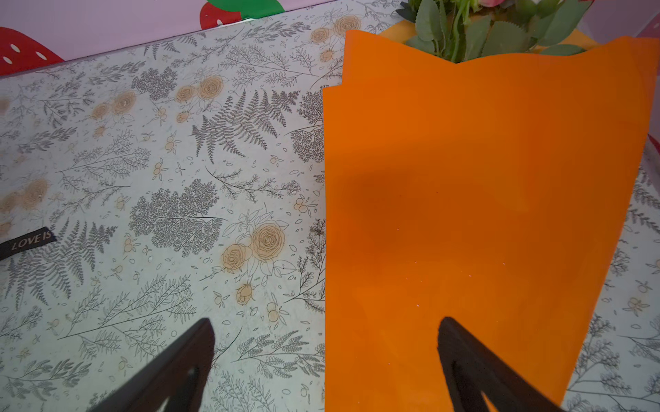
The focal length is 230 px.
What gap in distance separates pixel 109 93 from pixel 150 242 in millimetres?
266

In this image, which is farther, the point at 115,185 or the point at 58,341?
the point at 115,185

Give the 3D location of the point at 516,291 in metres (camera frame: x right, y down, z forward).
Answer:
(0.150, 0.067, 0.182)

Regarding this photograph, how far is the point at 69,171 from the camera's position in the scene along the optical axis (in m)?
0.336

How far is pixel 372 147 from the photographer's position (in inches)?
9.23

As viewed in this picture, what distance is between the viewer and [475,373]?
0.072 m

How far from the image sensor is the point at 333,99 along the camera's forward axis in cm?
25.1

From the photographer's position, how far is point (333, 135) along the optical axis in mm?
244

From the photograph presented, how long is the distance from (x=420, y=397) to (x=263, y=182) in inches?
9.53

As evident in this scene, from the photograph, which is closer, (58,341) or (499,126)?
(499,126)

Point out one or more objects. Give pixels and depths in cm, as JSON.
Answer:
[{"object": "orange paper cone", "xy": [482, 196], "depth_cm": 20.8}]

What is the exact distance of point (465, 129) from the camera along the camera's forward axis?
21.9 cm

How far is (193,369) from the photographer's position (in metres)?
0.081

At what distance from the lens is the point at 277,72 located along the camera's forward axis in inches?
12.96

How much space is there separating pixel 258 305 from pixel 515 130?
0.293 meters

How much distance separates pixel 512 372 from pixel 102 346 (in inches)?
14.33

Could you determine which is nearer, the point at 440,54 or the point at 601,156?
the point at 601,156

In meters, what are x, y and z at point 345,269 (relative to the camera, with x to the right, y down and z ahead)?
(0.017, 0.057, 0.206)
